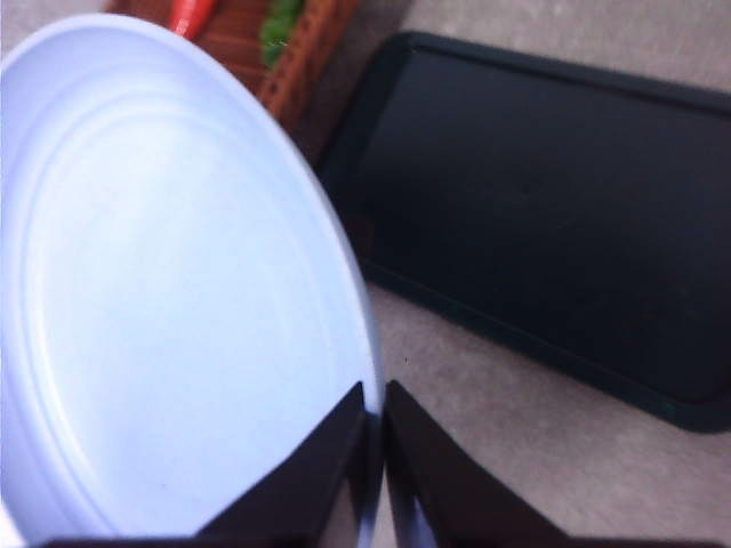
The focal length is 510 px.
### From the camera, how far is pixel <85, 64>?
about 15.7 centimeters

### Find the depth of pixel <297, 501>.
about 7.2 centimeters

### How far is pixel <109, 494> located from pixel <524, 210>?
about 23.8 centimeters

### Which object lies further away from the lens, pixel <524, 210> or pixel <160, 55>?
pixel <524, 210>

### Estimate depth: pixel <320, 448>.
about 8.8 centimeters

